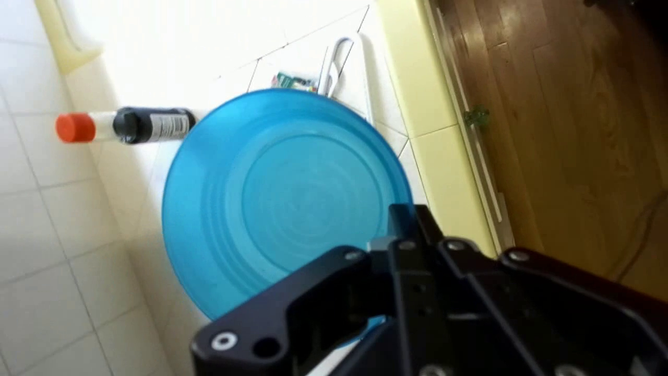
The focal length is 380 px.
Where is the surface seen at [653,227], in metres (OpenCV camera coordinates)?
(0.904, 0.108, 1.094)

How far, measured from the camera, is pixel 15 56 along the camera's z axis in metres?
0.561

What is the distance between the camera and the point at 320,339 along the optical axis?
0.111 meters

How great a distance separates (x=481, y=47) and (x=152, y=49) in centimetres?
98.3

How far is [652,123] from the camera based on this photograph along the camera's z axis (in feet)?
3.448

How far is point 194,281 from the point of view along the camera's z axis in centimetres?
19.8

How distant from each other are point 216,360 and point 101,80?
25.34 inches

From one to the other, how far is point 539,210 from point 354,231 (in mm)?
1188

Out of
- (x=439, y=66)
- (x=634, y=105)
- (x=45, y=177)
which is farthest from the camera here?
(x=634, y=105)

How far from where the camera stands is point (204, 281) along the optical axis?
19.8cm

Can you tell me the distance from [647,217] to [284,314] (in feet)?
4.426

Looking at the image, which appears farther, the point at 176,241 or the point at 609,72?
the point at 609,72

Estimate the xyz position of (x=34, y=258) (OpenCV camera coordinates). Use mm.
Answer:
(-409, 94, 518)

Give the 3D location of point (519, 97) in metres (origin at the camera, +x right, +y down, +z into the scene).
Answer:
(0.555, -0.281, 1.165)

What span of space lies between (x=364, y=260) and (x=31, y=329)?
57.3 cm

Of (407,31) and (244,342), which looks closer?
(244,342)

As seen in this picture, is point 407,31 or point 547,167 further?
point 547,167

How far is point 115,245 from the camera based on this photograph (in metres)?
0.627

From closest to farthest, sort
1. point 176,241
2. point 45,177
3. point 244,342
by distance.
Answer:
point 244,342 → point 176,241 → point 45,177

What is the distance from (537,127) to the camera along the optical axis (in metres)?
1.160

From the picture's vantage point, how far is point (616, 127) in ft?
3.559

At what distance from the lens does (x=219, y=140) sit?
19.0 centimetres

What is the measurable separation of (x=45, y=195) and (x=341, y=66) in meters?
0.462
